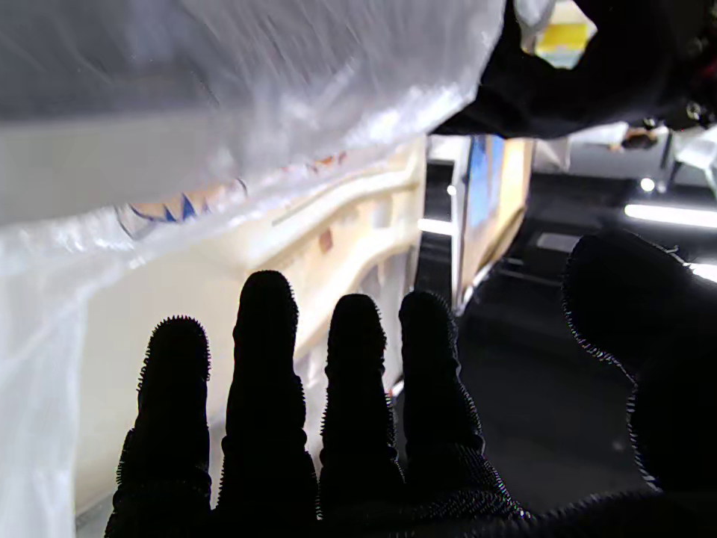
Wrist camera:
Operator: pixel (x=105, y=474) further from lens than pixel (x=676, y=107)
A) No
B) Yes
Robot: B)
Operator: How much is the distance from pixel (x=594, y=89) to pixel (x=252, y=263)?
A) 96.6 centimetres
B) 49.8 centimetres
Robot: B)
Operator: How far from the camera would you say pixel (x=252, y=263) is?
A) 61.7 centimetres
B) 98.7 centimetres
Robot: A)
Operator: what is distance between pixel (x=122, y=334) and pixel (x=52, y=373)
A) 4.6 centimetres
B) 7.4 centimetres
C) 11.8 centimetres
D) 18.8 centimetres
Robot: B)
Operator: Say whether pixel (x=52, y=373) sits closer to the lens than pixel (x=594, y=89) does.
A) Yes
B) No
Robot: B)
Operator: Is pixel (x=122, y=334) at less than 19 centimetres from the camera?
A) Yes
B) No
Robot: B)
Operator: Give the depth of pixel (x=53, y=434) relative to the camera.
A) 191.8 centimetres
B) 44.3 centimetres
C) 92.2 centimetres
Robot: B)
